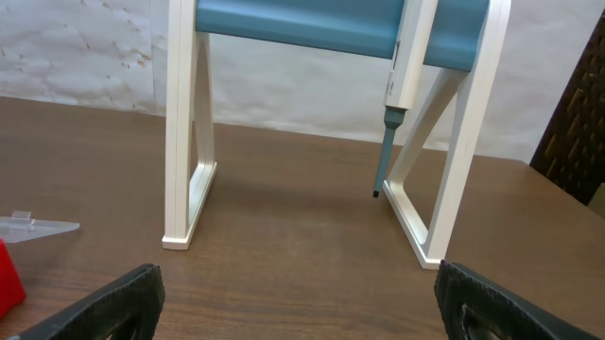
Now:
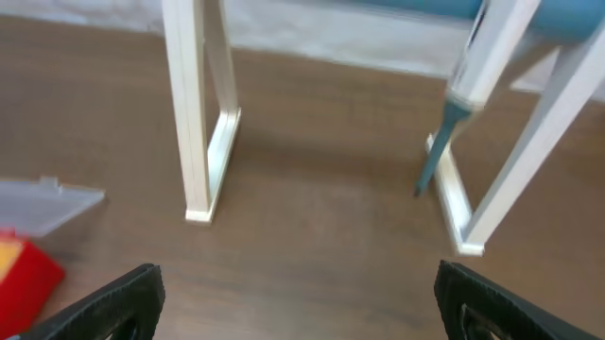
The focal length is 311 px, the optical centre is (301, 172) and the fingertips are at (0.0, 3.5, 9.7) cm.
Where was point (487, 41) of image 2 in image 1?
[404, 61]
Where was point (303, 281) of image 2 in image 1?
[280, 297]
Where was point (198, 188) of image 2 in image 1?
[179, 213]
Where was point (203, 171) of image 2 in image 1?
[185, 197]
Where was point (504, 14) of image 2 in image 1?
[410, 40]
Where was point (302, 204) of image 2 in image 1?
[275, 233]
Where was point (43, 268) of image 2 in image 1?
[8, 284]
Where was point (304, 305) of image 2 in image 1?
[282, 318]
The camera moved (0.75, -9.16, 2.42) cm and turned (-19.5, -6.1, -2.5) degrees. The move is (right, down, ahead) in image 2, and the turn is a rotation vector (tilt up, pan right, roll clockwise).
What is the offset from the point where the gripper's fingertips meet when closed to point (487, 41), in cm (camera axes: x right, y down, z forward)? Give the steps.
In image 1: (404, 61)
Lens distortion: small
With the camera's turn undone = (404, 61) rotated by (19.5, 6.1, 2.5) degrees = (479, -84)
Shift in y = -84 - 41 = -125 px
Pixels from centre = -84 - 172 = -256 px
Depth = (focal length * move down - pixels from centre * move ahead) / shift = (311 * (-9.16) - (-256) * 2.42) / (-125) = (-2848.76 - (-619.52)) / (-125) = -2229.24 / (-125) = 17.8 cm
Right of the camera: about 10.8 cm
Down from the camera: about -7.6 cm
From the fingertips = (right, down, depth) - fingertips = (10.8, -7.6, 17.8) - (0.0, 3.5, 9.7) = (10.8, -11.1, 8.1) cm
If I closed now, would that point be between the fingertips? no
